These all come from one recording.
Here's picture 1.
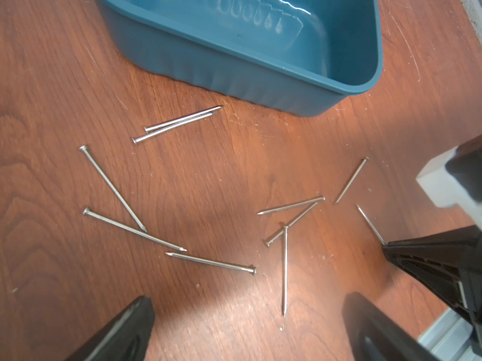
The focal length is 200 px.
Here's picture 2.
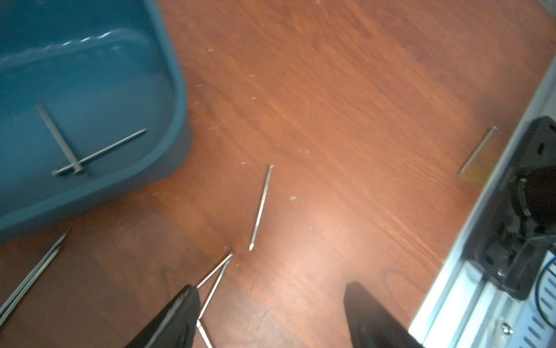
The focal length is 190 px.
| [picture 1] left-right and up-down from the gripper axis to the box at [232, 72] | left: 0.01m, then up: 0.09m |
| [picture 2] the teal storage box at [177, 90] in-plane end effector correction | left: 0.06m, then up: 0.08m |
